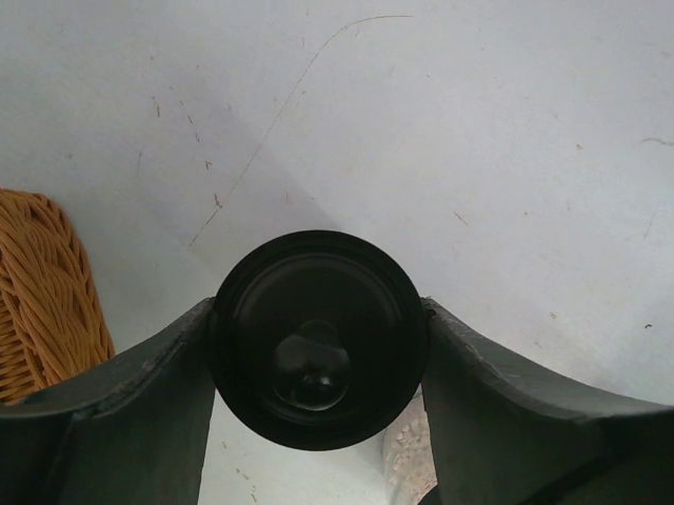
Could you estimate how far the spot at pixel <591, 400> is from the camera? Use m. Round it. 0.07
How far off is the spot at pixel <131, 205> from whoever took this picture? Use m. Round it. 0.24
The spot at pixel <443, 359> — depth? Use m. Round it. 0.11
Give me the direct distance from the spot at pixel <0, 130> to the spot at pixel <591, 400>. Use m. Round it. 0.30
Is the spot at pixel <324, 346> further away from the camera than the spot at pixel <0, 130>? No.
Distance of the spot at pixel <562, 130> from the lens? Use m. Round it. 0.23
From where this photo was taken, how far away is the spot at pixel <314, 276>? Use m. Round it. 0.12
